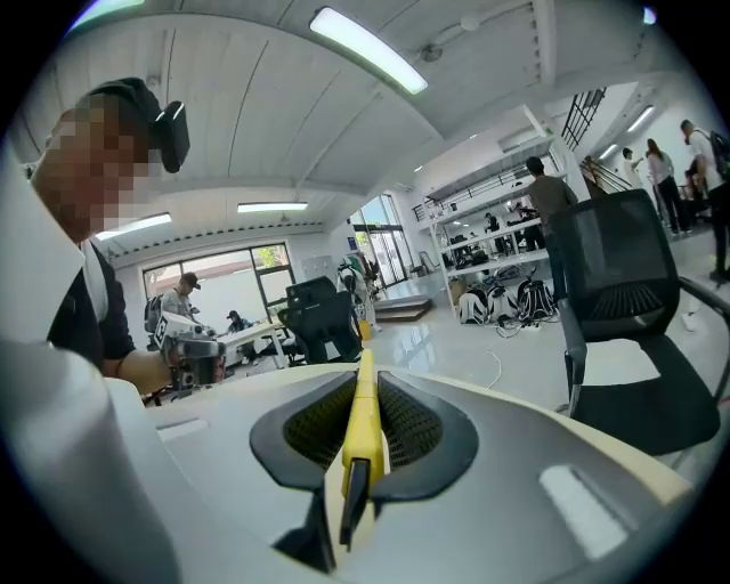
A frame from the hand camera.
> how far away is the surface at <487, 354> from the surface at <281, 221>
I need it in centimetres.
469.9 centimetres
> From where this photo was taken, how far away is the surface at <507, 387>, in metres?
0.876 metres
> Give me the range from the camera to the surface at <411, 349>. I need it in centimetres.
197.7 centimetres
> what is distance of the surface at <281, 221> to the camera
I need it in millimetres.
3883 millimetres
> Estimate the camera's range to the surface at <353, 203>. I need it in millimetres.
3887 millimetres
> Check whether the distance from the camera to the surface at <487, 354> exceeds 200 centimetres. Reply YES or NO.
NO
